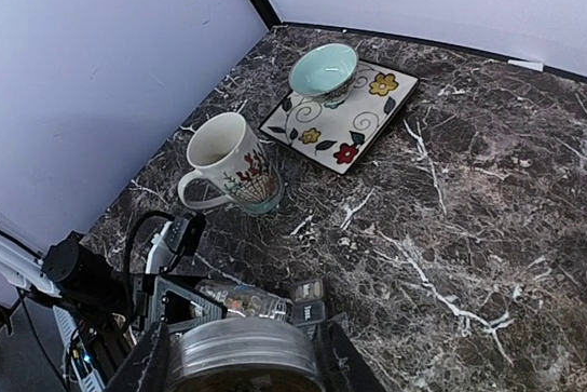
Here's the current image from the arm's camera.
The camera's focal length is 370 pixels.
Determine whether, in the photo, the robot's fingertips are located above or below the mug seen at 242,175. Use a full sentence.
In the photo, the robot's fingertips are below the mug seen at 242,175.
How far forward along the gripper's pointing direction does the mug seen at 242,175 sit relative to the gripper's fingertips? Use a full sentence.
Moving straight along its axis, the tool tip reaches the level of the mug seen at 242,175 after 35.4 cm.
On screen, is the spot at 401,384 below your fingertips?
Yes.
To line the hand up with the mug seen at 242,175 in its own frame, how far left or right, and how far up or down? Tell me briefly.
Shift 0.2 cm to the left and 14.5 cm down.
